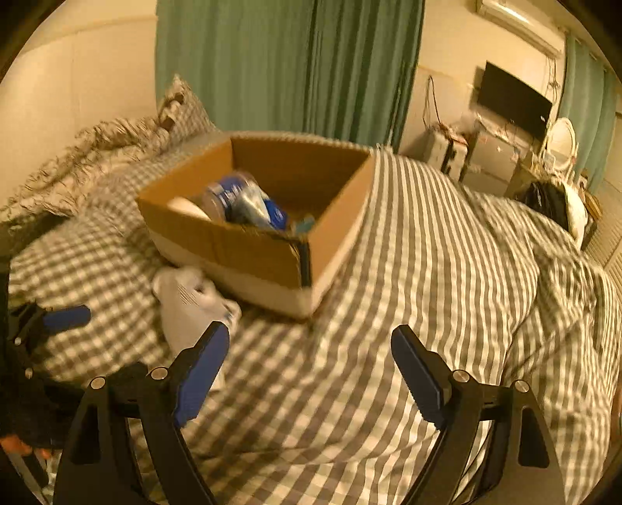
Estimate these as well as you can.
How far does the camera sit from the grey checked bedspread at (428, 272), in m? 0.280 metres
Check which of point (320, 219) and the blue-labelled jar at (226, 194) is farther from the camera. the blue-labelled jar at (226, 194)
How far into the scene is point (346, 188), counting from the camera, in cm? 19.0 centimetres
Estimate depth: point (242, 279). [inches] 7.9 inches
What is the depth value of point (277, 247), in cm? 15.8 centimetres
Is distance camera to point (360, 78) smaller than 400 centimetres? yes
